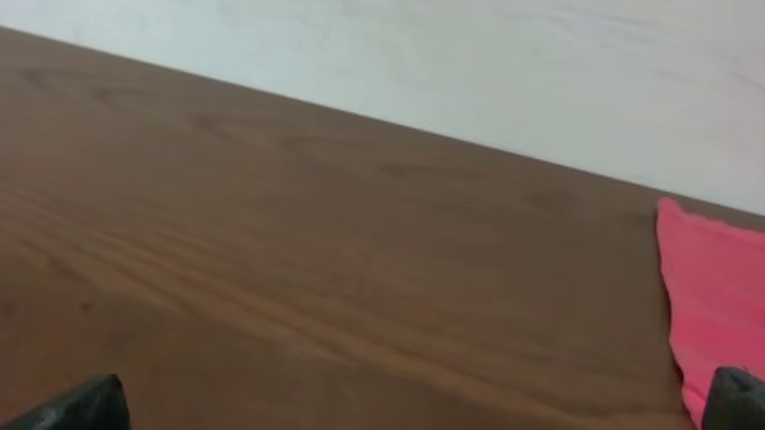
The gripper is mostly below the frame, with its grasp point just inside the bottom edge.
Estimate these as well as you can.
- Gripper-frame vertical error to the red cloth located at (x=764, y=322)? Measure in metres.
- The gripper should go 0.173 m down.
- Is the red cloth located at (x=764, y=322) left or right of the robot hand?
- That's right.
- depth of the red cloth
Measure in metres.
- Approximately 0.408 m.
